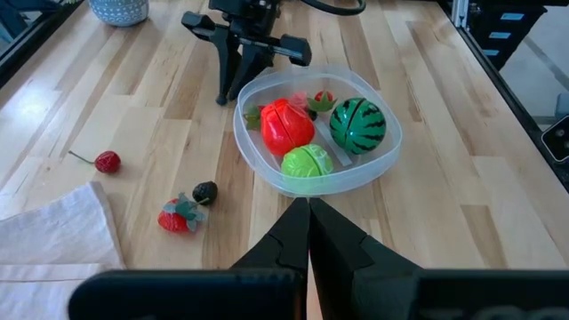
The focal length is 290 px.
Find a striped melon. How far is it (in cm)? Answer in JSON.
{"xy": [358, 127], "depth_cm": 29.7}
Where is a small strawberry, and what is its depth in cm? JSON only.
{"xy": [321, 105], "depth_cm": 35.3}
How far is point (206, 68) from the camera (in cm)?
44.9
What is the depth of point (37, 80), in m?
0.41
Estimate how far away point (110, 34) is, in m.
0.50
